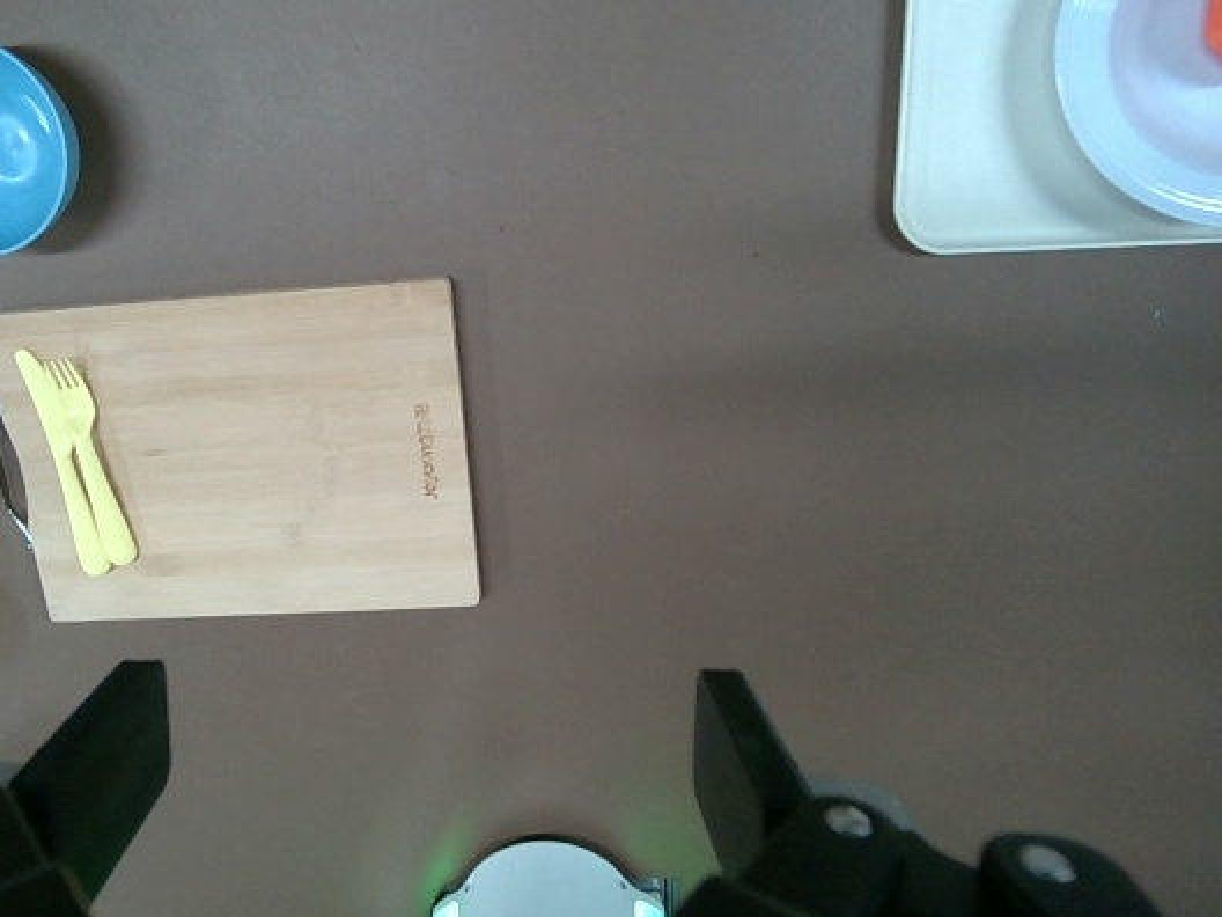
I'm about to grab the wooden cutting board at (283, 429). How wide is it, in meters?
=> roughly 0.324 meters
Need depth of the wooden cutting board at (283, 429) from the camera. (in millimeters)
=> Estimated at 629 millimeters.
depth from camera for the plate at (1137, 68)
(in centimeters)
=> Roughly 54.3 centimeters from the viewpoint.
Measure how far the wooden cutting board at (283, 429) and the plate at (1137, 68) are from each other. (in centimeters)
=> About 59.2 centimeters.
